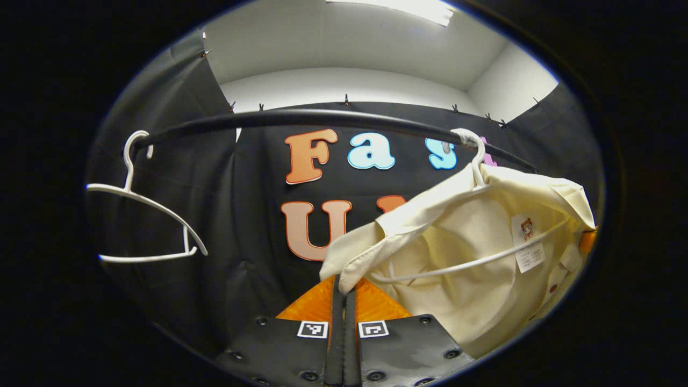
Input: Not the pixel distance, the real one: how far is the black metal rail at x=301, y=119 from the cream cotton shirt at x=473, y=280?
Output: 272 millimetres or so.
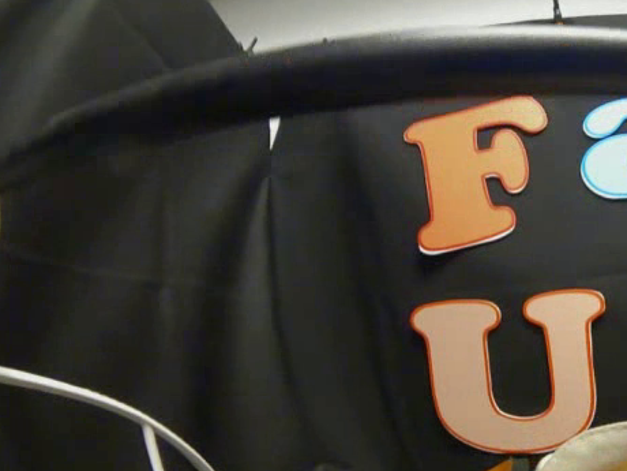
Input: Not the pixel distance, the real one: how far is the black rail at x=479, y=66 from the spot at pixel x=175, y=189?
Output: 712 millimetres or so.
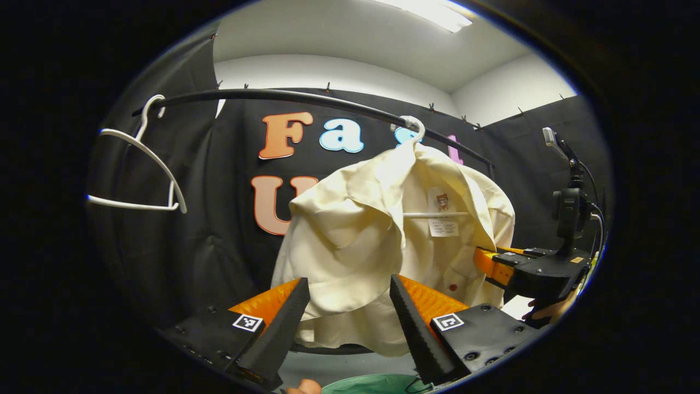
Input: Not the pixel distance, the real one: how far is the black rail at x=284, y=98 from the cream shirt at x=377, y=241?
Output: 248 millimetres or so.
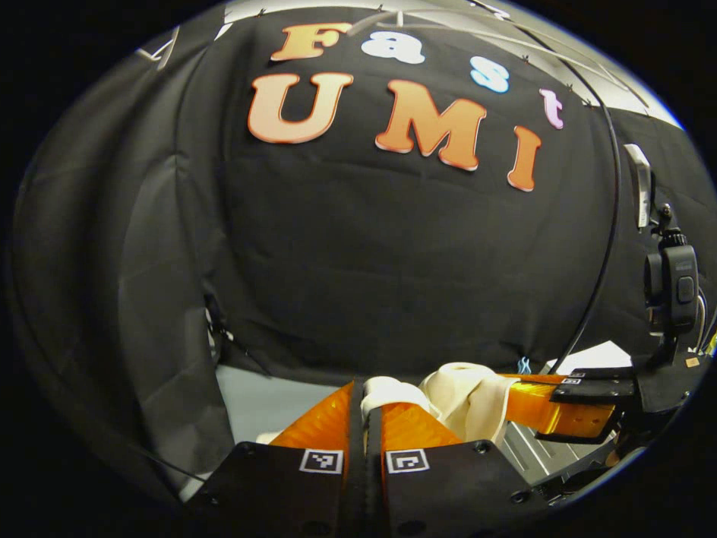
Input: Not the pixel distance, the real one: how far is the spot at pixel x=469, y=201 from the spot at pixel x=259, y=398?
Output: 1127 millimetres or so.
